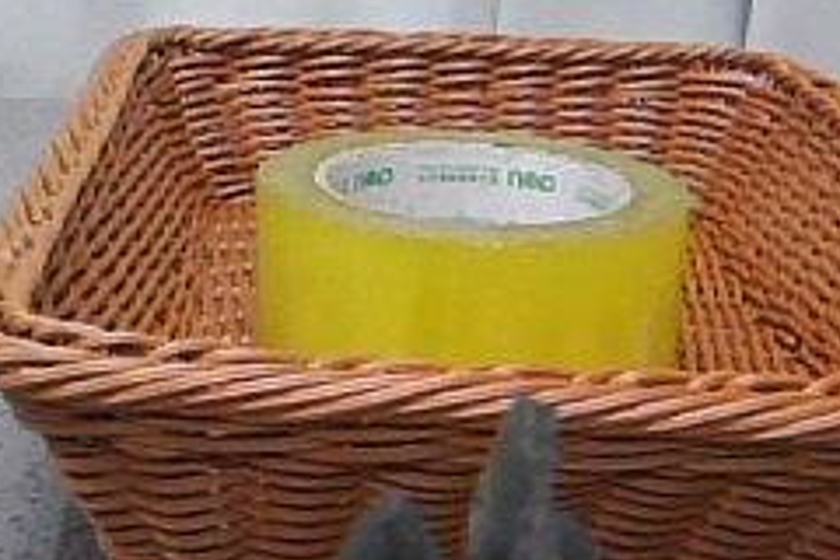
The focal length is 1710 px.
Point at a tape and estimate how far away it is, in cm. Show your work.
Position in the image: (404, 243)
Edge pixels: (257, 235), (684, 257)
Size in the image = sqrt((684 - 257)^2 + (257 - 235)^2) = 428 px
True size ≈ 10.4 cm
Distance from the camera = focal length * true size / size in the image = 1710 * 10.4 / 428 = 41.6 cm
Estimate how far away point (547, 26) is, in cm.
78.6
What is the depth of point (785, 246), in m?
0.52
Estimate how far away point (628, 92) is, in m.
0.62
